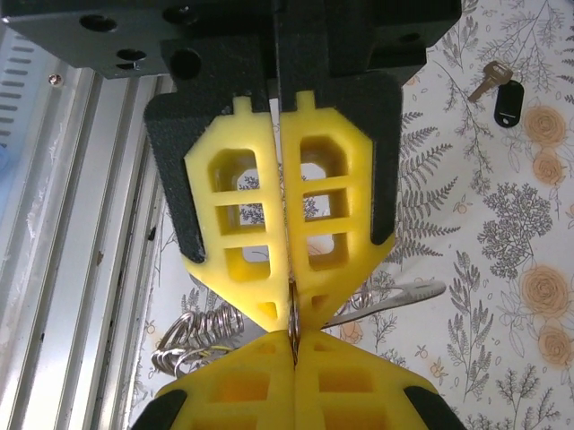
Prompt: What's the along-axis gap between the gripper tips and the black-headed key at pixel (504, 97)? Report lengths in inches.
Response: 10.1 inches

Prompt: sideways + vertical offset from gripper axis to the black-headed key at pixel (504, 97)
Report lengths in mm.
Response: right: 194 millimeters, then up: 36 millimeters

